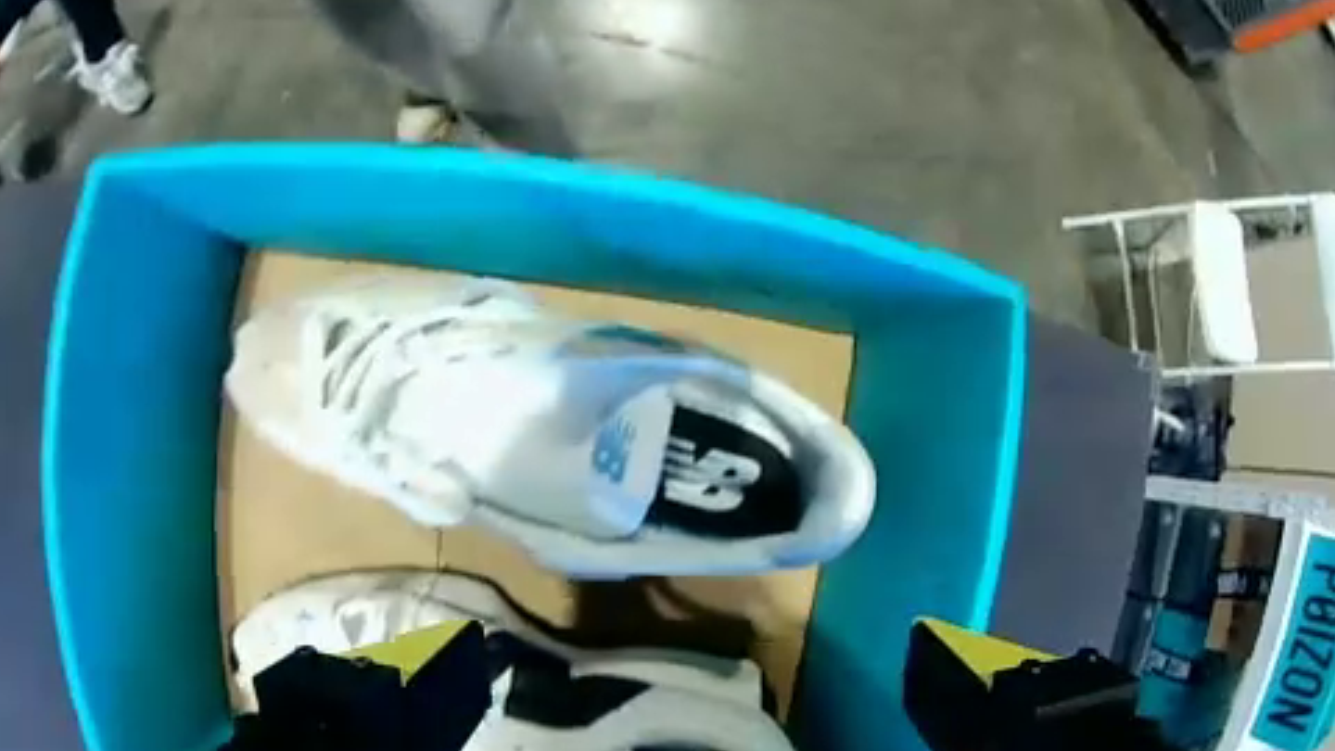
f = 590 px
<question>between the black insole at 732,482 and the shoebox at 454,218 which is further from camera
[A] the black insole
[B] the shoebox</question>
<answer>A</answer>
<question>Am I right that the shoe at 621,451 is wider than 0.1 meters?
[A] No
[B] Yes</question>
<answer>A</answer>
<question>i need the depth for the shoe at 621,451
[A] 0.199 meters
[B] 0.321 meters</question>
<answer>A</answer>
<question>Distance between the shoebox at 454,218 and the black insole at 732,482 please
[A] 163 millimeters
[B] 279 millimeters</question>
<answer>A</answer>
